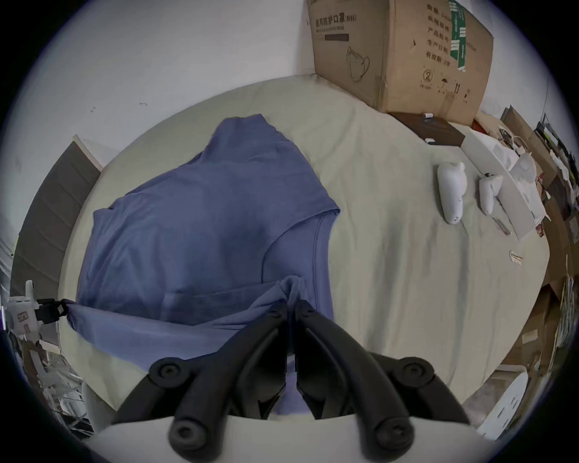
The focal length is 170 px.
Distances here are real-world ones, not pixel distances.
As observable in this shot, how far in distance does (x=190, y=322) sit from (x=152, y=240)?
5.81 inches

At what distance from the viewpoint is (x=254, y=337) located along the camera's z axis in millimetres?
66

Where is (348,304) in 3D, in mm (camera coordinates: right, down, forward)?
(57, 71, 151)

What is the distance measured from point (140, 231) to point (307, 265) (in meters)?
0.278

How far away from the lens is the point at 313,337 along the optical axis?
0.221 ft

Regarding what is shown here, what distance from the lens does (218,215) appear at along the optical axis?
0.716 ft

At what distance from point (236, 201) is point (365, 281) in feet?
0.614

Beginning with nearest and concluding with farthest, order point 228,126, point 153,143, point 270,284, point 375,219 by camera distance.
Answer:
1. point 270,284
2. point 375,219
3. point 228,126
4. point 153,143

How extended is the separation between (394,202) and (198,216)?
0.894 ft

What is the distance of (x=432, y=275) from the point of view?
0.148 metres

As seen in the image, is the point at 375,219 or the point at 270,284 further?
the point at 375,219

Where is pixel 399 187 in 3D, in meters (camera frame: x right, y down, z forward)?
(0.160, -0.064, 0.211)

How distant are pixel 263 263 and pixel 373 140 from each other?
0.959 ft

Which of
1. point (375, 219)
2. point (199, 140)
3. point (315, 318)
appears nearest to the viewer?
point (315, 318)

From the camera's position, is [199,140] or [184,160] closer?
[184,160]

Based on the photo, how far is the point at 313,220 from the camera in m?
0.196

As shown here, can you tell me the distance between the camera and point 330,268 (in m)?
0.171

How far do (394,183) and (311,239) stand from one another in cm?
15.6

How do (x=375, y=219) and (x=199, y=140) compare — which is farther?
(x=199, y=140)

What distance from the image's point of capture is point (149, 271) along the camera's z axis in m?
0.185

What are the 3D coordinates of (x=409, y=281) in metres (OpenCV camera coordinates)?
(0.129, 0.053, 0.151)

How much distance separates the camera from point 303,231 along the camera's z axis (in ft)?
0.625

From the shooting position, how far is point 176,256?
0.194 m
